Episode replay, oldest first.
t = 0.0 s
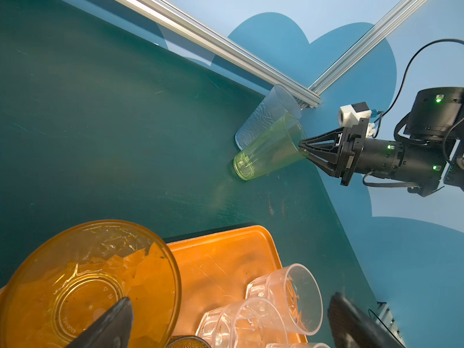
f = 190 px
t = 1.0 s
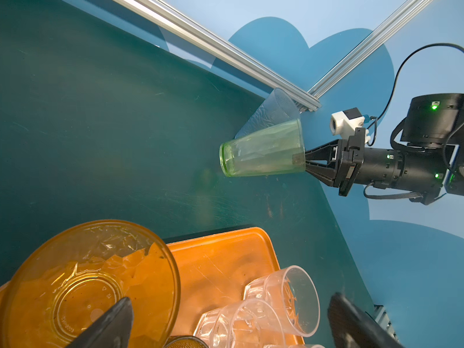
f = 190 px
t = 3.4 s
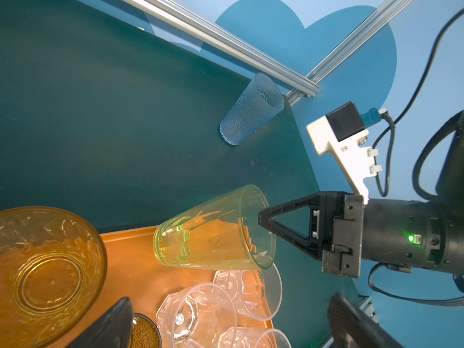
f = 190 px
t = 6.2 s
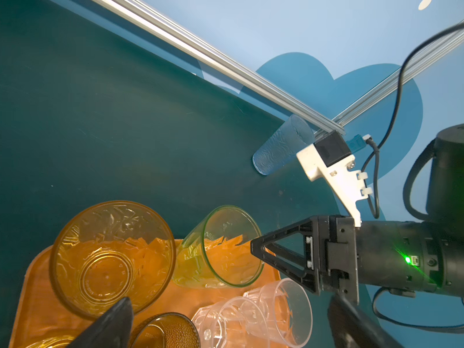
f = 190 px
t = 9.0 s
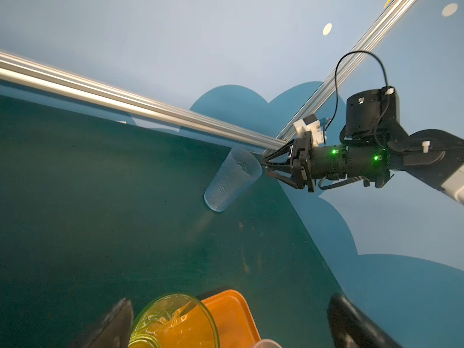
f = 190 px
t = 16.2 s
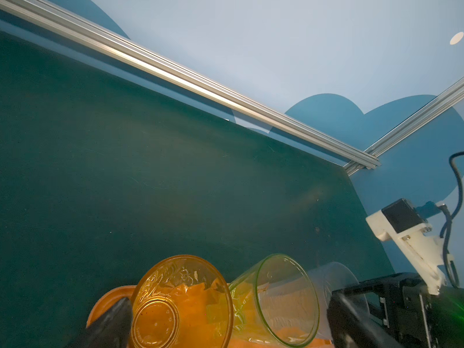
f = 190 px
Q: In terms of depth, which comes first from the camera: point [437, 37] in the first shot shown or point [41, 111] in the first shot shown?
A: point [41, 111] in the first shot shown
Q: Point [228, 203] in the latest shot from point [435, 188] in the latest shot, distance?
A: 0.645 meters
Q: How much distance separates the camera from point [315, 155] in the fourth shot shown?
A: 0.189 meters
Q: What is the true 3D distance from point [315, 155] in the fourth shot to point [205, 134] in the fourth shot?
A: 0.309 meters
